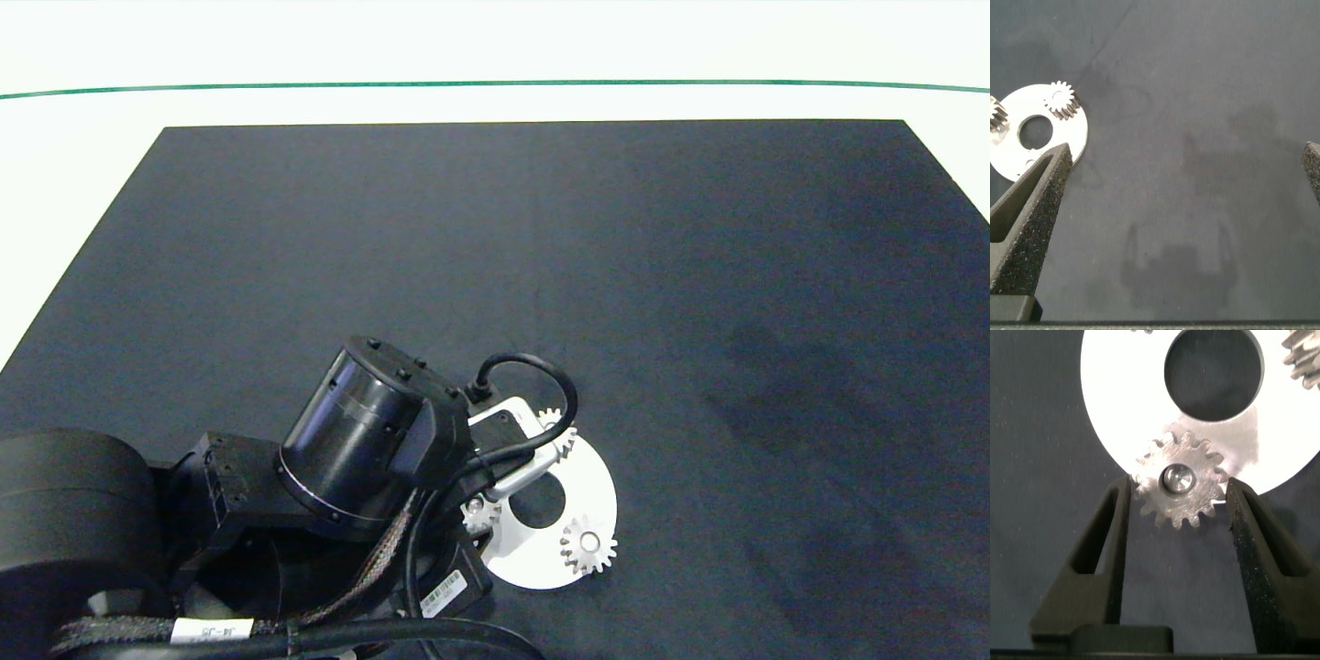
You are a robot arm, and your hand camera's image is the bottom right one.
the pin located at x=1179, y=476 distance from viewpoint (cm) = 12.5
the pin located at x=1179, y=476 grip opening (cm) = 1.4
